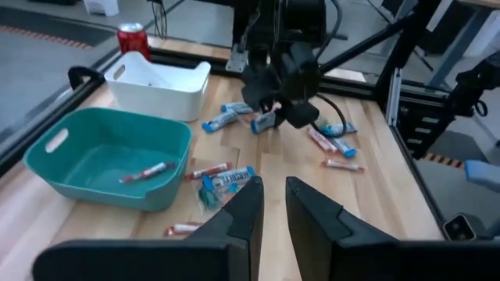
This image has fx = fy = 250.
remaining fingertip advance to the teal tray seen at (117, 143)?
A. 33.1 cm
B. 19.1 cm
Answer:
A
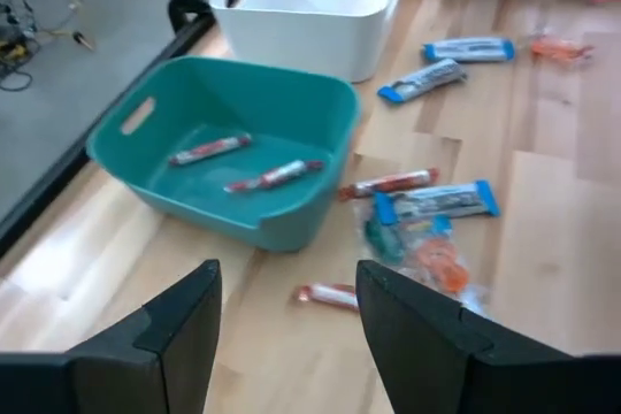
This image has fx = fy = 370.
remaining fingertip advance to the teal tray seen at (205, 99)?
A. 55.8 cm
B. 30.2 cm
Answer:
B
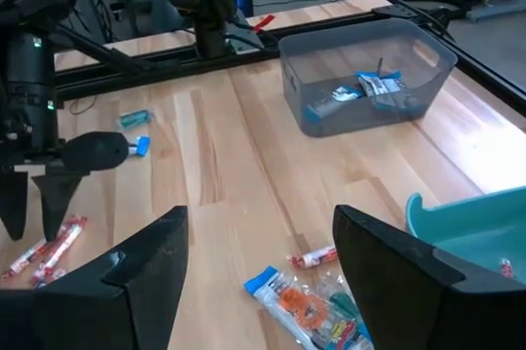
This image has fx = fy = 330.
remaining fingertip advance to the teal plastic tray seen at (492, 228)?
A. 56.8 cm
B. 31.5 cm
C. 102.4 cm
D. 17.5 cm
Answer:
D
